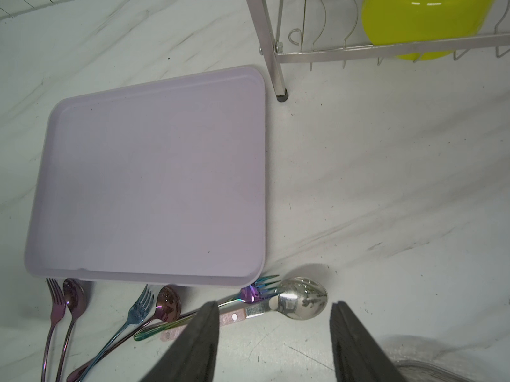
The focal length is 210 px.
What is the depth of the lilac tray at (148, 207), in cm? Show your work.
True size ≈ 27.4 cm
Opposite edges: (144, 282), (151, 82)
Size in the image = sqrt((151 - 144)^2 + (282 - 82)^2) = 200 px
Depth = focal length * true size / size in the image = 210 * 27.4 / 200 = 28.8 cm
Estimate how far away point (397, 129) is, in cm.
24.7
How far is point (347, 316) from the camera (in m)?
0.082
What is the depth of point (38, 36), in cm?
42.4
